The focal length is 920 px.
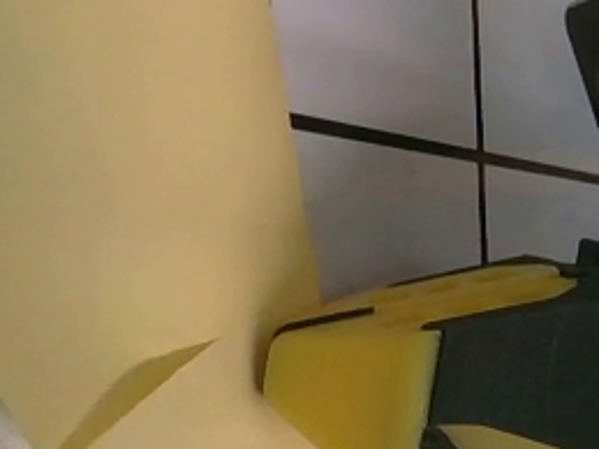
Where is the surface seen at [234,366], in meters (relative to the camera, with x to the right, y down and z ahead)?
(-0.014, 0.030, 0.199)

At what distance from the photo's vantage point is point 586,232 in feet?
1.145

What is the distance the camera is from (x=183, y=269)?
188 mm

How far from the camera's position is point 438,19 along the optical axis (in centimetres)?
27.6

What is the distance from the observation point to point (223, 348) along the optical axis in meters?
0.196

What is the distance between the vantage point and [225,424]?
0.197 meters

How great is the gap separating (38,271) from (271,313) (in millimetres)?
63

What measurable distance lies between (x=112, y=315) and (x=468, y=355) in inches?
2.60

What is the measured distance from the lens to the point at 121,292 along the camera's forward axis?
17.6cm

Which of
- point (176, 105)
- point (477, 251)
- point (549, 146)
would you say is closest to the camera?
point (176, 105)

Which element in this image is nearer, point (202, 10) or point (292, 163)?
point (202, 10)

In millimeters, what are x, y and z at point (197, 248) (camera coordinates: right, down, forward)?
(-21, 5, 191)

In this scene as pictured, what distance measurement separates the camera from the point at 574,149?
0.345 metres

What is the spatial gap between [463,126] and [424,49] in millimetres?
28

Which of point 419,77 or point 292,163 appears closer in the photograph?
point 292,163

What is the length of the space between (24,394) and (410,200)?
5.20 inches

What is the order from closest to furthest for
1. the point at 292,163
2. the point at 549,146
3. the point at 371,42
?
the point at 292,163, the point at 371,42, the point at 549,146

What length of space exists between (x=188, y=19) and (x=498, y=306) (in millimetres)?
85

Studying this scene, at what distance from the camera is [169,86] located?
186 millimetres

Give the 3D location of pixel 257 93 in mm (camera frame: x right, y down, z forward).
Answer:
(-10, -30, 208)

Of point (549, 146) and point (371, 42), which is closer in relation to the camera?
point (371, 42)

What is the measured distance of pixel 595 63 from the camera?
0.688ft

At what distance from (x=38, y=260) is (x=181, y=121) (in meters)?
0.045
